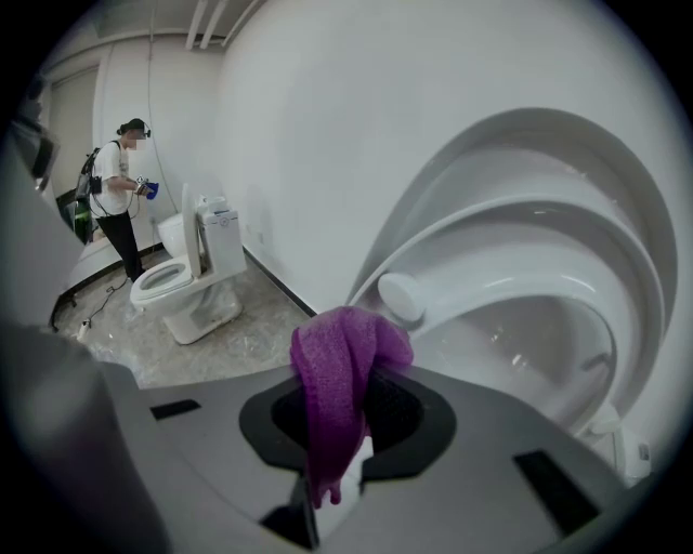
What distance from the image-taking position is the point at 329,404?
78mm

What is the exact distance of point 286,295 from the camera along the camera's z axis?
1271 millimetres

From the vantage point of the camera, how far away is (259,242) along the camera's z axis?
4.169 feet

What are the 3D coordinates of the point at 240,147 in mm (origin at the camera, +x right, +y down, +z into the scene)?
(-861, -1015, 958)

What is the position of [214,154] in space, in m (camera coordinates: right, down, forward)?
(-1.647, -1.489, 1.385)

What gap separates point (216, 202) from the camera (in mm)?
594

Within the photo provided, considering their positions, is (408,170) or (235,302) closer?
(408,170)

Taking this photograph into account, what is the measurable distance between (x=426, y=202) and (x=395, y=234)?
4.6 cm

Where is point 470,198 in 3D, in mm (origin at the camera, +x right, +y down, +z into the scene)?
(124, -79, 137)

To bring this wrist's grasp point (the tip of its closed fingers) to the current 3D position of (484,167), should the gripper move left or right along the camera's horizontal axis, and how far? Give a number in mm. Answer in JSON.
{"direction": "right", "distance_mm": 137}

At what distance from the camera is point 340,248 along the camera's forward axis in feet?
2.353

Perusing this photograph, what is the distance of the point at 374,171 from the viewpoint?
49.4 cm

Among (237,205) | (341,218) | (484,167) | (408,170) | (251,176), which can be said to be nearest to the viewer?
(484,167)

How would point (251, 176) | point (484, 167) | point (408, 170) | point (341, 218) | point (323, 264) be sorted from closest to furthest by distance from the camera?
point (484, 167) → point (408, 170) → point (341, 218) → point (323, 264) → point (251, 176)

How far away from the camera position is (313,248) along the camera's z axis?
83.7 centimetres

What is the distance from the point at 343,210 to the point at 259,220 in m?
0.843

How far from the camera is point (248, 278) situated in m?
1.355

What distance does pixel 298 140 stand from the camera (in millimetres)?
626

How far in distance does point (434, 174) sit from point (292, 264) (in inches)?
39.69

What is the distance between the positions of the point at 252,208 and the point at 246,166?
1.097 feet

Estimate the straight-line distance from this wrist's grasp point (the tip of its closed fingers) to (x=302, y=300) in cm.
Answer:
108.3

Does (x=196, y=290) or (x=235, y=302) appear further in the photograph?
(x=235, y=302)

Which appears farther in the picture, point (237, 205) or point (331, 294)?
point (237, 205)

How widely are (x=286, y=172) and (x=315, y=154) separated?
0.239m

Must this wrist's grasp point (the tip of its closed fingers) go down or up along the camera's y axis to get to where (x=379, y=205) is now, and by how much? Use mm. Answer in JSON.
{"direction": "up", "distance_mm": 295}

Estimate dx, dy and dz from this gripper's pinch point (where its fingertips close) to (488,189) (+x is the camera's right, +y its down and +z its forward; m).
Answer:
(0.148, -0.141, 0.019)

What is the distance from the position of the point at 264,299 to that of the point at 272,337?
1.193 feet
